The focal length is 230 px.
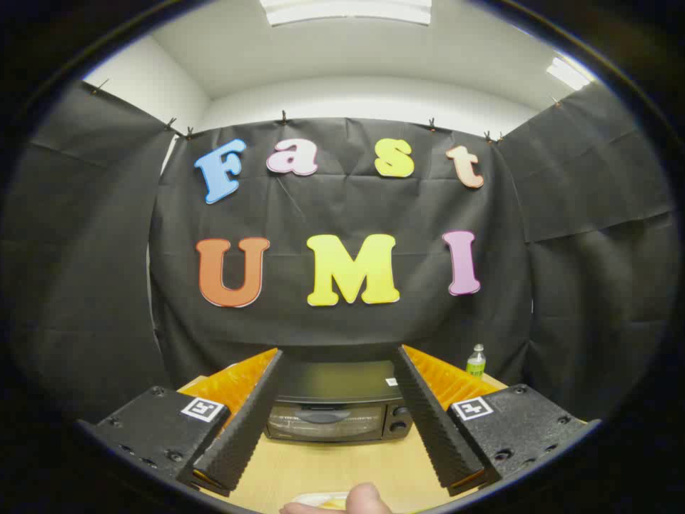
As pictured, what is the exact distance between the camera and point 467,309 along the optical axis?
870mm

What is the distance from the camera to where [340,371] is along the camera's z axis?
523 mm

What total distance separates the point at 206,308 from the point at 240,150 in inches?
34.69

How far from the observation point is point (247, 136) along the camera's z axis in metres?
1.03

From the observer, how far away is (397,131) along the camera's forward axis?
1.12m

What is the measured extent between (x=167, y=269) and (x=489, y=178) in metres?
1.64

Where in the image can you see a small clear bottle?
(477, 361)

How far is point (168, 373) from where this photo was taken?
0.69 meters

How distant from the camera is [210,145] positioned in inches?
39.04

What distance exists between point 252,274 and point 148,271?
0.53 m

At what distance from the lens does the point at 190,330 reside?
74.5 cm

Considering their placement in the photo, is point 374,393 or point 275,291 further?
point 275,291

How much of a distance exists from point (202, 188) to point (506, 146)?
5.550ft

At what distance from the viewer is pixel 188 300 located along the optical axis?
30.65 inches

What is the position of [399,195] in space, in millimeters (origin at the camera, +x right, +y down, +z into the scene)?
(256, -322, 1005)

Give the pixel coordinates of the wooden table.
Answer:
[336,468]

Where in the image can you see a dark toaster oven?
[336, 400]

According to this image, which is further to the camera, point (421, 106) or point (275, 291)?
point (421, 106)

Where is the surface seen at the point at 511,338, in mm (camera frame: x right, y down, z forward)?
(804, 430, 822)
